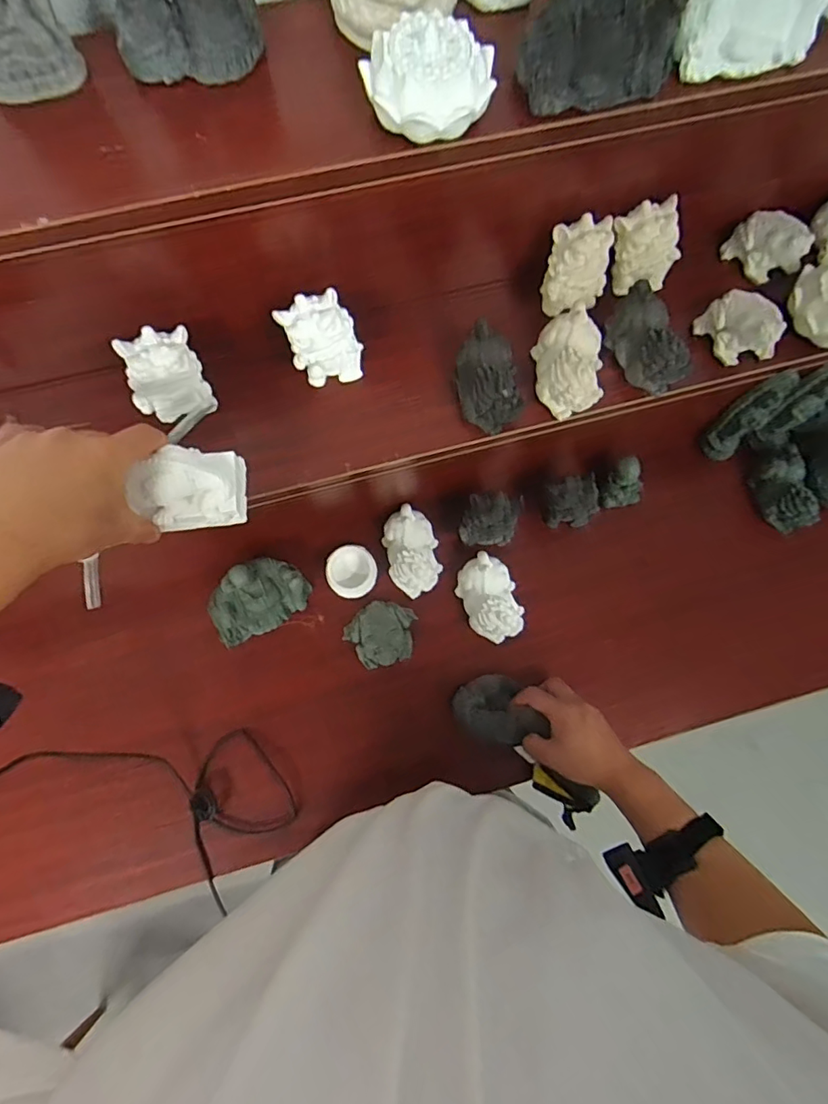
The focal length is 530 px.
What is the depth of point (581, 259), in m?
0.57
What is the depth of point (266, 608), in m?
0.65
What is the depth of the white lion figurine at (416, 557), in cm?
71.6
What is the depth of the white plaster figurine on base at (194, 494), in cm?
46.1
